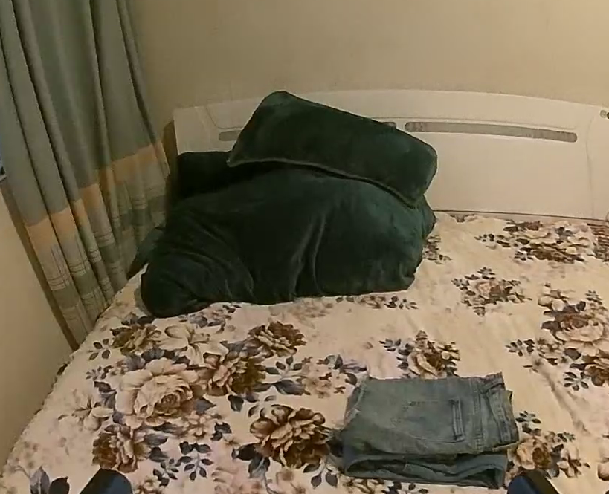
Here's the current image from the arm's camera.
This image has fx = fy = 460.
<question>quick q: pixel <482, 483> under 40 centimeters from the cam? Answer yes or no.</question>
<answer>no</answer>
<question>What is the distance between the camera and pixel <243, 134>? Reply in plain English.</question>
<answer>Roughly 173 centimeters from the viewpoint.</answer>
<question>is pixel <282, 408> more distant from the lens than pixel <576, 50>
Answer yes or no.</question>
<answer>no</answer>
